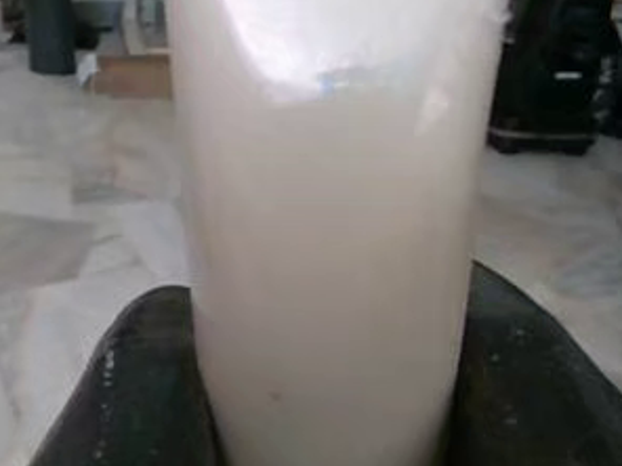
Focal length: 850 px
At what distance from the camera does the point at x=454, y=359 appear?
About 6.4 centimetres.
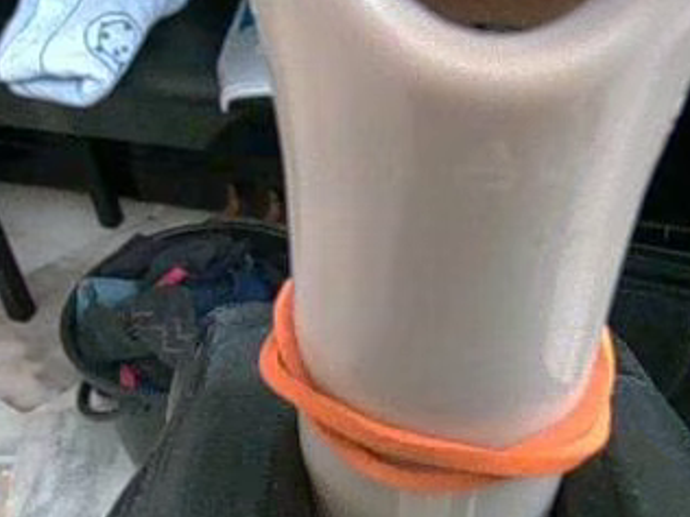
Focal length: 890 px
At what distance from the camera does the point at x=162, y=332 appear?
About 90.0 centimetres.
